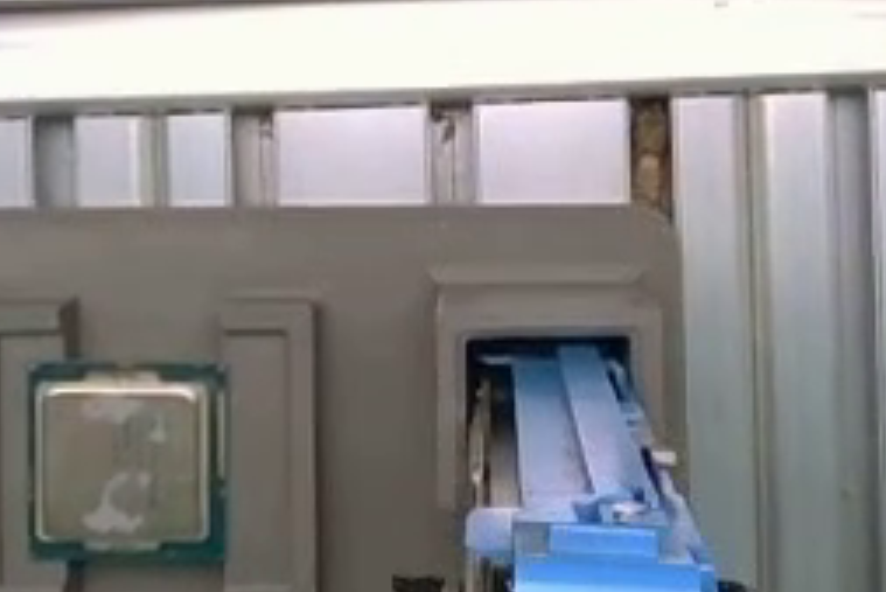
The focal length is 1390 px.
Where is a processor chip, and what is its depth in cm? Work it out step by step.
Position in the image: (127, 488)
Opposite edges: (127, 369), (127, 558)
Apparent size = 558 - 369 = 189 px
Real size: about 3.6 cm
Depth = focal length * real size / apparent size = 1390 * 3.6 / 189 = 26.5 cm
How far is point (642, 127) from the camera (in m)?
0.283
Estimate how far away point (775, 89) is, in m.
0.281
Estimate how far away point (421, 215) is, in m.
0.273
